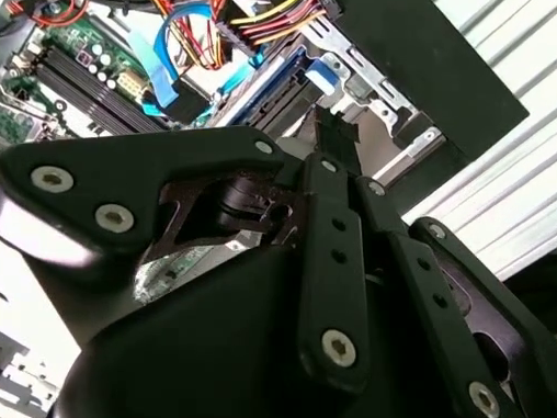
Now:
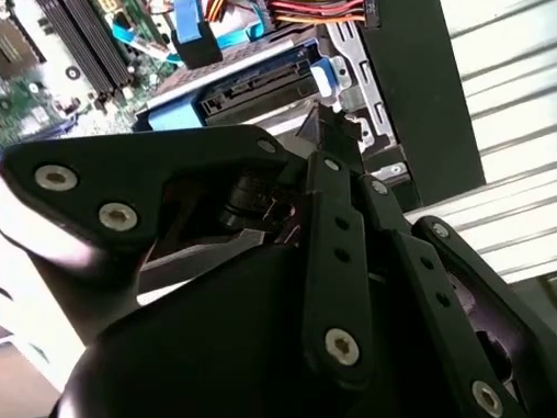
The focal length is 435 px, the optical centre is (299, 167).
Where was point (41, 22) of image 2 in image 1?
[90, 126]
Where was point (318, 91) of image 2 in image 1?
[323, 92]
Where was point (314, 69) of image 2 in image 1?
[309, 74]
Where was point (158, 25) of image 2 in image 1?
hidden
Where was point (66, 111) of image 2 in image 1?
hidden
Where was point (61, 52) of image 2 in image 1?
hidden
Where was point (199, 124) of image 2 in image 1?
hidden
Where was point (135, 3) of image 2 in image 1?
hidden
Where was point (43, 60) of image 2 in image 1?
hidden
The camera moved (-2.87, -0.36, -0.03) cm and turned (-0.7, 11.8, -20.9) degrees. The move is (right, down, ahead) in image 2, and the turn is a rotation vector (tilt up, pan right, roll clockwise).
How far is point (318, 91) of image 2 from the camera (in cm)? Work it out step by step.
In image 1: (323, 92)
Lens distortion: small
Without the rotation = (323, 92) rotated by (0.7, -11.8, 20.9) degrees = (261, 84)
Shift in x = 261 - 318 = -57 px
Pixels from centre = 261 - 299 = -38 px
Depth = (focal length · move right - pixels from centre · move ahead) / shift = (435 · (-2.87) - (-38) · (-0.03)) / (-57) = (-1248.45 - 1.14) / (-57) = -1249.59 / (-57) = 21.9 cm
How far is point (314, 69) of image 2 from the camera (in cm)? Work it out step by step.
In image 1: (309, 74)
Lens distortion: small
Without the rotation = (309, 74) rotated by (0.7, -11.8, 20.9) degrees = (255, 61)
Shift in x = 255 - 314 = -59 px
Pixels from centre = 255 - 299 = -44 px
Depth = (focal length · move right - pixels from centre · move ahead) / shift = (435 · (-2.87) - (-44) · (-0.03)) / (-59) = (-1248.45 - 1.32) / (-59) = -1249.77 / (-59) = 21.2 cm
